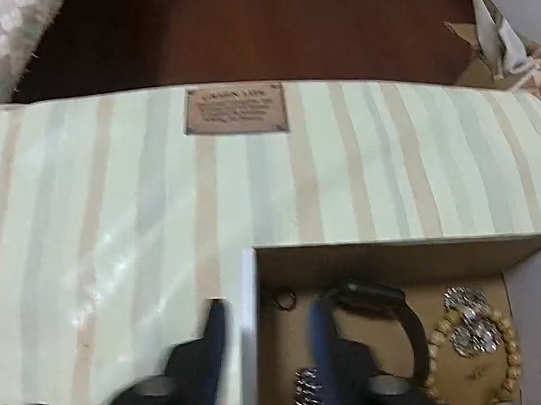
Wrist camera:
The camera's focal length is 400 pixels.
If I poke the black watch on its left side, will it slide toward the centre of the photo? no
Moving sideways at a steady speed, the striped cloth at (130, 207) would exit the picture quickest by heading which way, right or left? left
